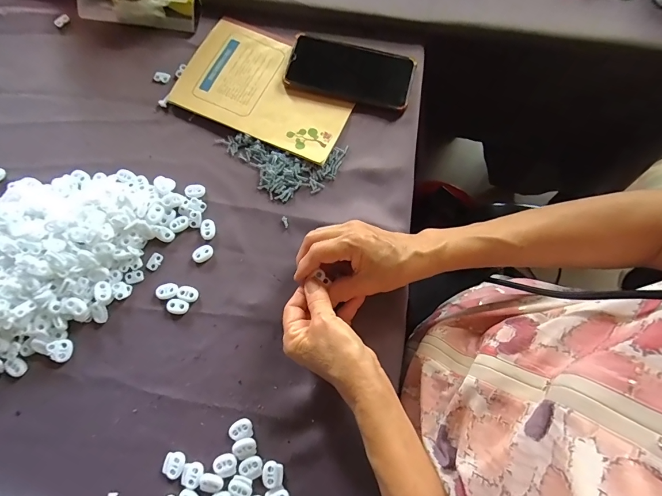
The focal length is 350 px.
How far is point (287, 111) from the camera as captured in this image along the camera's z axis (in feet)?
1.404

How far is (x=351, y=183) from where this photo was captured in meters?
0.408

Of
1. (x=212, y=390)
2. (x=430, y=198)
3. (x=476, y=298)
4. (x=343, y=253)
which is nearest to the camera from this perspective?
(x=343, y=253)

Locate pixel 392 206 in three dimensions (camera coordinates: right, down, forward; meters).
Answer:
(0.070, -0.047, 0.400)

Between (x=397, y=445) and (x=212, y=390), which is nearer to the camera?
(x=397, y=445)

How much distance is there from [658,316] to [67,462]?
0.493 meters

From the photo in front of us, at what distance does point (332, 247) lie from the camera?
1.053ft

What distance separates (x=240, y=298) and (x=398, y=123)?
0.912ft

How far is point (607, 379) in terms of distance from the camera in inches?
8.05

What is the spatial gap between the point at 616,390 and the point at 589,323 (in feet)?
0.203

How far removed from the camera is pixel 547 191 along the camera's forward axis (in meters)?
0.898

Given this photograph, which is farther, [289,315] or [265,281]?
[265,281]

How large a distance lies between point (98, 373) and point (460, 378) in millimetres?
359

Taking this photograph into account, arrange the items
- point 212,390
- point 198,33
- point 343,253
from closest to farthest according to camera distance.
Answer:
point 343,253 → point 212,390 → point 198,33

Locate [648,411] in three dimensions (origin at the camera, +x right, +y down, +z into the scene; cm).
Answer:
(16.4, 8.4, 18.3)

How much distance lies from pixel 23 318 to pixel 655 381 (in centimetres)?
50.9

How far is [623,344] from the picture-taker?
0.683 ft

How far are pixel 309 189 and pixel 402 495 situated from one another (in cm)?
30.0

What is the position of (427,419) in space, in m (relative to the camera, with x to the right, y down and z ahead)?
(0.089, 0.158, 0.325)

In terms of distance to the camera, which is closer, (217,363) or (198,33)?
(217,363)

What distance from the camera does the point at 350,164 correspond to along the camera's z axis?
1.359 feet

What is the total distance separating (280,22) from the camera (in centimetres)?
46.5

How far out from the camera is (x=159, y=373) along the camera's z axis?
0.358m
